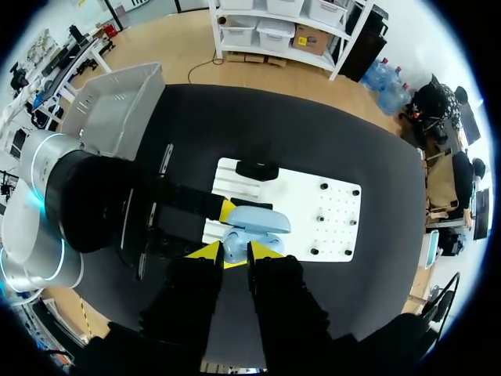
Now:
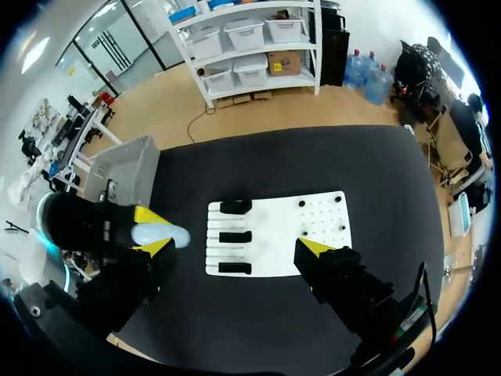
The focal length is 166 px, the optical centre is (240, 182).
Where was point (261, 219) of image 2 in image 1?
[280, 191]
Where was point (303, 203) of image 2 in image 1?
[326, 186]
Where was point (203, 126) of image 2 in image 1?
[206, 74]
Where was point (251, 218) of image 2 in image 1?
[268, 188]
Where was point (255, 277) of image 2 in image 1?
hidden
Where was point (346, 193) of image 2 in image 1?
[362, 189]
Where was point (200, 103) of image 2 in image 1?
[209, 50]
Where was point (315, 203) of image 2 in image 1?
[335, 189]
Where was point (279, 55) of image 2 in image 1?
[309, 31]
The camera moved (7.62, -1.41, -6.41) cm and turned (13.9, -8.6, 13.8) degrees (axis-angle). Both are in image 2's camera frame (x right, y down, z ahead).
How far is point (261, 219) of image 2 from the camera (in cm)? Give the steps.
In image 1: (280, 191)
Lens distortion: small
Corrected for the turn = (280, 191) rotated by (-13.9, 8.6, -13.8) degrees = (316, 220)
Shift in x = 316 - 261 = 55 px
Pixels from centre = 316 - 240 = 76 px
Depth = (focal length * move right - pixels from centre * move ahead) / shift = (166 * 7.62 - 76 * (-6.41)) / 55 = (1264.92 - (-487.16)) / 55 = 1752.08 / 55 = 31.9 cm
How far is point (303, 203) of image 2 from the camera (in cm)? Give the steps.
In image 1: (326, 186)
Lens distortion: too large to triangulate
Depth by eye ≈ 30.8 cm
